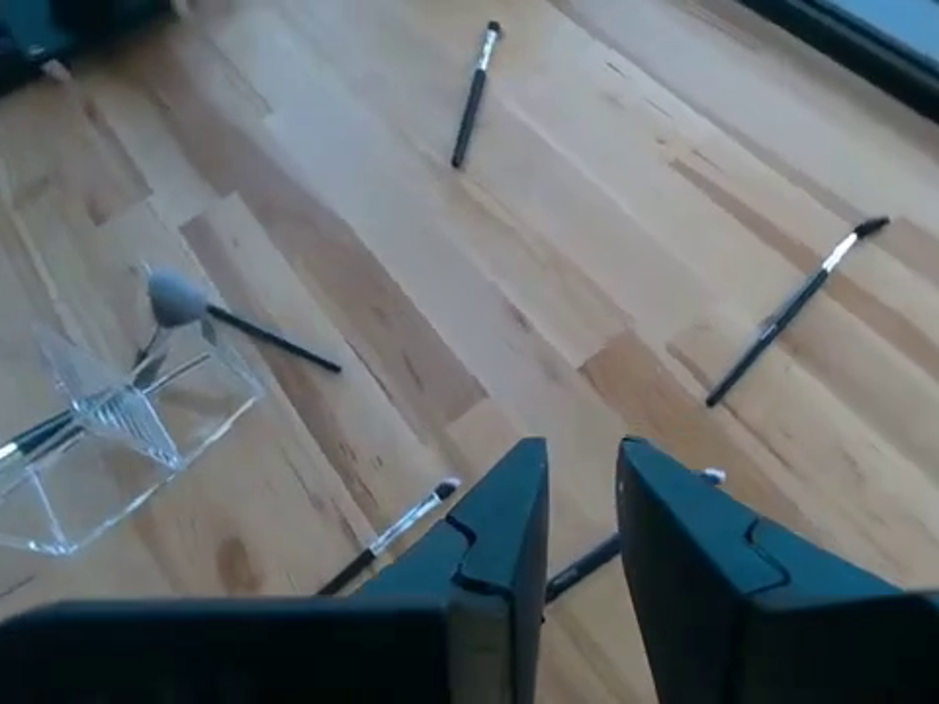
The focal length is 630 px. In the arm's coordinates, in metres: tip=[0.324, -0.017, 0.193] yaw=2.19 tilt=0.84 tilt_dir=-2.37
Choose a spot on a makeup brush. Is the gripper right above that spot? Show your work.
Makeup brush: pixel (443, 487)
Going straight down, the gripper lands at: (630, 592)
Offset right in the picture: about -0.090 m
Offset up in the picture: about 0.051 m
Picture right, in the arm's axes = (cos(yaw), sin(yaw)) = (cos(2.19), sin(2.19)) = (-0.580, 0.814)
Picture up, in the arm's axes = (-sin(yaw), cos(yaw)) = (-0.814, -0.580)
Move = offset right * picture right + offset up * picture up = -0.090 * (-0.580, 0.814) + 0.051 * (-0.814, -0.580) = (0.011, -0.103) m
Goal = tip + move = (0.324, -0.017) + (0.011, -0.103) = (0.335, -0.120) m
Length of the move = sqrt(0.011^2 + (-0.103)^2) = 0.104 m
Lined up (within 0.02 m)? 0.104 >= 0.02, so no
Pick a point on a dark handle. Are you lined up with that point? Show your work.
Dark handle: pixel (482, 75)
Going straight down, the gripper lands at: (630, 592)
Offset right in the picture: about -0.080 m
Offset up in the picture: about 0.339 m
Picture right, in the arm's axes = (cos(yaw), sin(yaw)) = (cos(2.19), sin(2.19)) = (-0.580, 0.814)
Picture up, in the arm's axes = (-sin(yaw), cos(yaw)) = (-0.814, -0.580)
Move = offset right * picture right + offset up * picture up = -0.080 * (-0.580, 0.814) + 0.339 * (-0.814, -0.580) = (-0.230, -0.262) m
Goal = tip + move = (0.324, -0.017) + (-0.230, -0.262) = (0.094, -0.279) m
Length of the move = sqrt((-0.230)^2 + (-0.262)^2) = 0.349 m
Lined up (within 0.02 m)? 0.349 >= 0.02, so no
